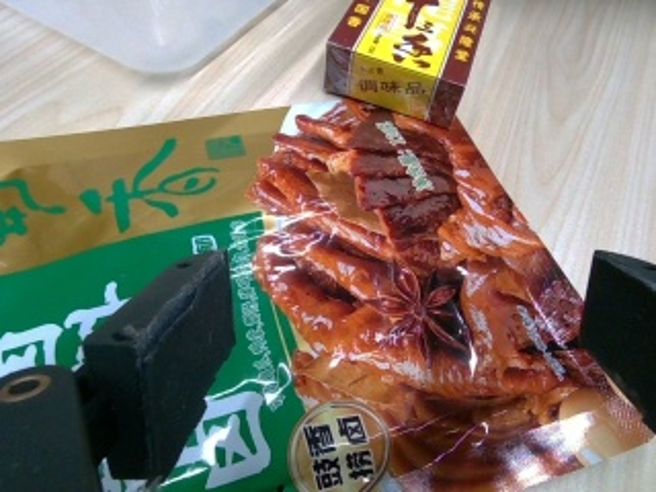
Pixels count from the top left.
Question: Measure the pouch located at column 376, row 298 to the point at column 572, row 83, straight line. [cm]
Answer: About 17.2 cm.

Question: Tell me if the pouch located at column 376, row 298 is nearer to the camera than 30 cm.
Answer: Yes.

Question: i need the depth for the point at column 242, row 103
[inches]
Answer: About 7.6 in.

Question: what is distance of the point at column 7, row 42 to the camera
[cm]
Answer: About 20.1 cm.

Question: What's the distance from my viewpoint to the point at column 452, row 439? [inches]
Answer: About 4.7 in.

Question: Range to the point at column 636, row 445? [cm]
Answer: About 12.0 cm.

